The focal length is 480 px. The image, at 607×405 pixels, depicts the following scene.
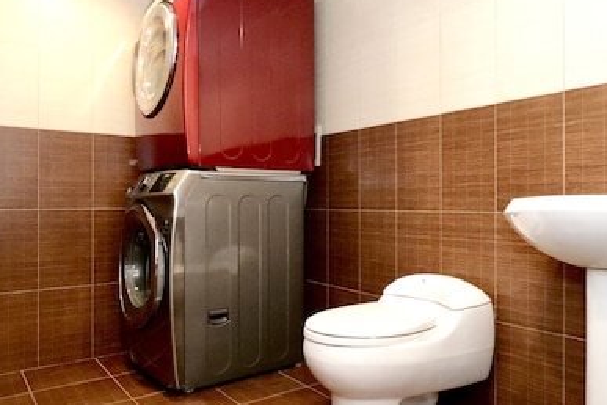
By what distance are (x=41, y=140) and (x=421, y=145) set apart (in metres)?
1.90

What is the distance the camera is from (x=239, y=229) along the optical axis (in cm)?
225

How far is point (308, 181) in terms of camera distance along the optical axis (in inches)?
107

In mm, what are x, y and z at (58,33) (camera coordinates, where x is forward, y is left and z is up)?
(2542, 1271, 875)

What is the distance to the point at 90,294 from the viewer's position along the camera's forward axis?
8.57 feet

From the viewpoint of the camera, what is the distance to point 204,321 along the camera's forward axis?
214cm

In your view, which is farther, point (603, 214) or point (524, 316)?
point (524, 316)

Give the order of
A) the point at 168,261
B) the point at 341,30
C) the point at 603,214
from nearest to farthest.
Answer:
1. the point at 603,214
2. the point at 168,261
3. the point at 341,30

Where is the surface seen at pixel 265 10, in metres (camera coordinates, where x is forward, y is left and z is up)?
(2.38, 0.18, 0.94)

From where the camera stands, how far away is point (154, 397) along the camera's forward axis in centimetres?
212

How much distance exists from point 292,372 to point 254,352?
237 mm

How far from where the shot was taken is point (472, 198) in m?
1.86

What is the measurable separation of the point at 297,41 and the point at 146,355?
1.73m

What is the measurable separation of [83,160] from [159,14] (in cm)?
88

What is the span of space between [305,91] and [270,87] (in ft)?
0.75

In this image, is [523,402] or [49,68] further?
[49,68]

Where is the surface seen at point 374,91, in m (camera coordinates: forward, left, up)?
(2.31, -0.34, 0.53)

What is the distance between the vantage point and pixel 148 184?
2310 mm

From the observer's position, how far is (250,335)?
2301mm

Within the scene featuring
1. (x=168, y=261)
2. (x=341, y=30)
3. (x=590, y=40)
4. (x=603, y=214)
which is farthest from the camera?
(x=341, y=30)

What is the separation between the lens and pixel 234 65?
2.25 meters

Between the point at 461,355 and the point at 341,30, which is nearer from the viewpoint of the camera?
the point at 461,355

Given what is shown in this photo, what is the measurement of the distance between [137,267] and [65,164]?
26.4 inches
